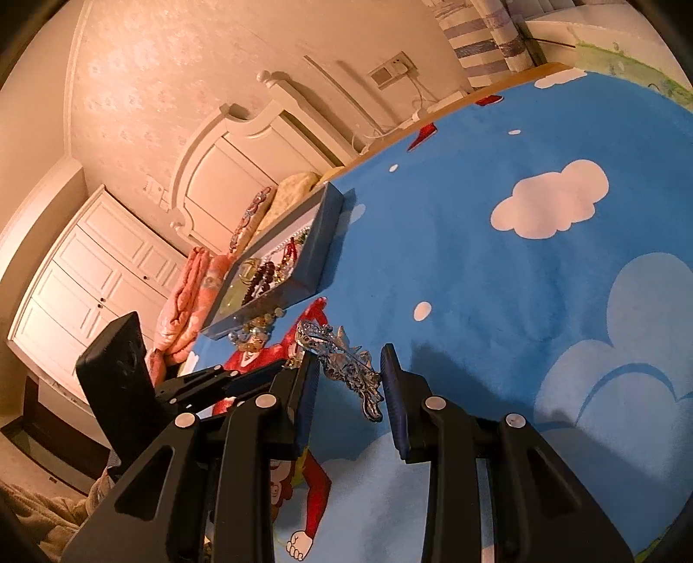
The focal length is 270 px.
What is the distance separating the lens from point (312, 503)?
12.2 centimetres

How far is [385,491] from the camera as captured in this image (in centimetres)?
10.2

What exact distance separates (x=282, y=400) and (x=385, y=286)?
13.0cm

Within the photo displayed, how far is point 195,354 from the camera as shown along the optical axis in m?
0.48

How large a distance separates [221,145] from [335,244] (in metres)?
1.25

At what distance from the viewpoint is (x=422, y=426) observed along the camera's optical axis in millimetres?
69

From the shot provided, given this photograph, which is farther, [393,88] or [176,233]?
[176,233]

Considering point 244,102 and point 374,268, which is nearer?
point 374,268

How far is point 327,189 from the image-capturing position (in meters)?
0.33

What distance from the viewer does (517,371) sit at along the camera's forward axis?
0.10m

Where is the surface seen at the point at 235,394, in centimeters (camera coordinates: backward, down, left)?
(-19.2, 8.8, 9.2)

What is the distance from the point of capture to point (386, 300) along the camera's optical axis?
18.5 centimetres

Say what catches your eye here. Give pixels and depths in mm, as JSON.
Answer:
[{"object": "silver filigree brooch", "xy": [334, 347], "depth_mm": 121}, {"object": "box", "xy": [321, 243], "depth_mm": 288}]

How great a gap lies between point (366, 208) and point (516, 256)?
193 mm

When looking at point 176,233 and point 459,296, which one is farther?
point 176,233

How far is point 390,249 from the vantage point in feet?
0.71

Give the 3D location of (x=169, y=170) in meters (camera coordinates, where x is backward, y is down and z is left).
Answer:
(-1.392, -0.789, 1.221)

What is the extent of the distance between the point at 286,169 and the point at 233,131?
13.64 inches
